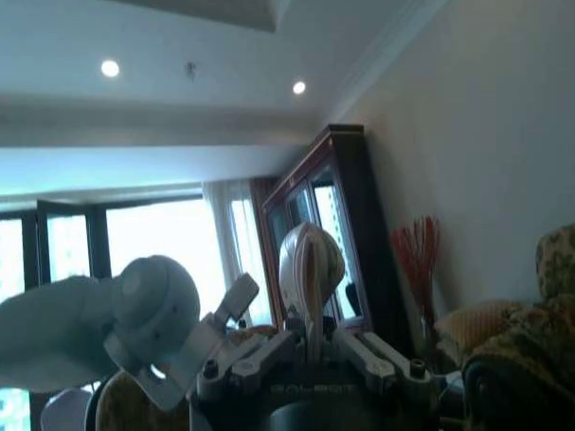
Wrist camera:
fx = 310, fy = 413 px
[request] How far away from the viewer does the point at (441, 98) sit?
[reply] 224.8 cm.
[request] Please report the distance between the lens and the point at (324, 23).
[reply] 233.6 cm.
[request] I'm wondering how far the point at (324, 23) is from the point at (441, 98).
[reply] 95.9 cm.
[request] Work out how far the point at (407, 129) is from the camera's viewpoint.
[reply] 252.3 cm.
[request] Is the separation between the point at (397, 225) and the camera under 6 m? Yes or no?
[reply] Yes.
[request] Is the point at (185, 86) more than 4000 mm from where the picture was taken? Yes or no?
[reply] No.
